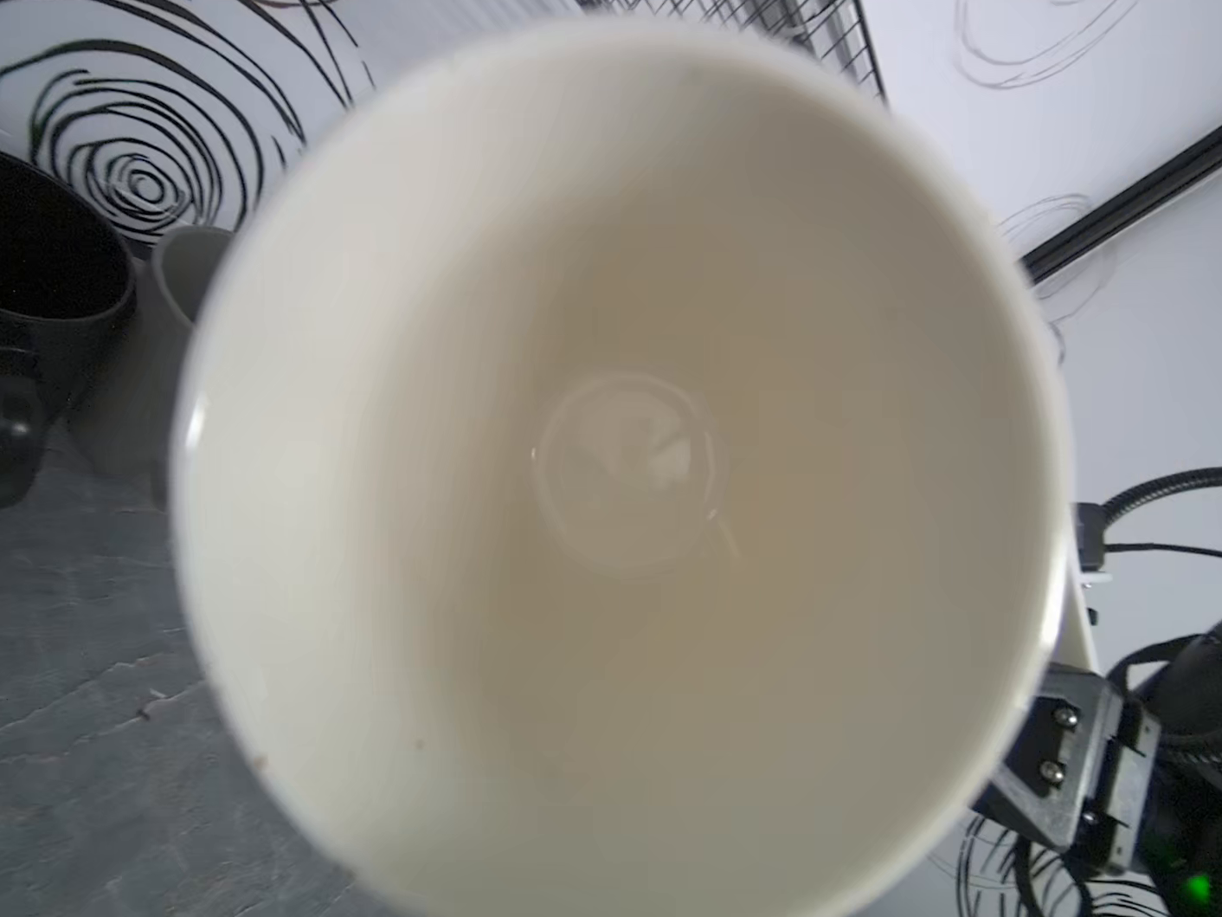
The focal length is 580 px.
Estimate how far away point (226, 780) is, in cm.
27.8
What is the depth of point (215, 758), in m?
0.279
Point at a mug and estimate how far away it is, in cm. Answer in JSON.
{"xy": [121, 407], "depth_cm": 27.5}
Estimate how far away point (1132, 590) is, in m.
0.640
